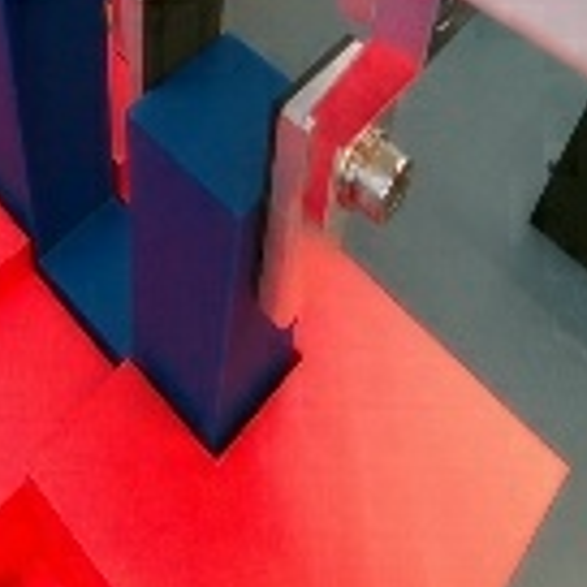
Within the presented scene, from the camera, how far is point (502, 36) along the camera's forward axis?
36.5 centimetres

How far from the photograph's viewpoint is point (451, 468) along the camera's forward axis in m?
0.17

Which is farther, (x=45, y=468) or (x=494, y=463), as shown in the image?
(x=494, y=463)

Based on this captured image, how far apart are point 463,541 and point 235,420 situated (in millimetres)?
58

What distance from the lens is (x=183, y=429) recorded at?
0.536ft

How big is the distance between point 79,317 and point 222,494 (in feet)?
0.20

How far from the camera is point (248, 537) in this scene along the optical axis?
153 mm

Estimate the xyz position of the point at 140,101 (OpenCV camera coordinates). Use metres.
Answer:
(-0.031, -0.029, 0.136)

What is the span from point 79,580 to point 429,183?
0.20 meters

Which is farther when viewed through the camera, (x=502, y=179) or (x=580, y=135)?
(x=502, y=179)

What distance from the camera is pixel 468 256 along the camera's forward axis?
0.29 meters

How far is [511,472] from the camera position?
0.576 feet

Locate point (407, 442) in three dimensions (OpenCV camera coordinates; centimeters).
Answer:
(2.8, 2.8, 17.4)

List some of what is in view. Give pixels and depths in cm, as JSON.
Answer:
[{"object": "board", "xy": [338, 533], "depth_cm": 15.8}]

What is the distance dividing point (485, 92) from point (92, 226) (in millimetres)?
212

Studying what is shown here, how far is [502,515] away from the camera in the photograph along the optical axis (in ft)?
0.56

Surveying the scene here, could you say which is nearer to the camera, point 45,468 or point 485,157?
point 45,468

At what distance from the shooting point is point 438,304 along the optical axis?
0.890 feet
